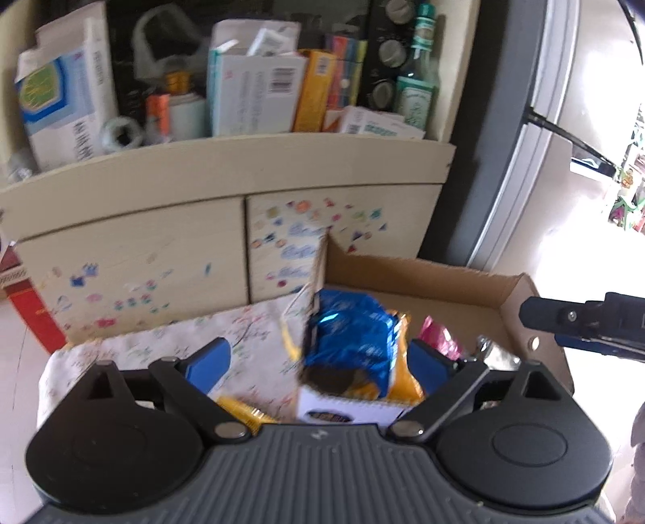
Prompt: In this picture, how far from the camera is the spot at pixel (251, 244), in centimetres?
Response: 32.1 centimetres

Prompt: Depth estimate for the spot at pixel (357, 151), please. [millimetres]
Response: 300 millimetres

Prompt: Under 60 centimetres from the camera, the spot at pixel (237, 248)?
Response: yep

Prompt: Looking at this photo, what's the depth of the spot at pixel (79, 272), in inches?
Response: 9.7 inches

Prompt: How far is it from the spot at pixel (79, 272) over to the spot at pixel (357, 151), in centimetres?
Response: 32.9 centimetres

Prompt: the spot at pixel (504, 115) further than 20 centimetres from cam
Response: yep

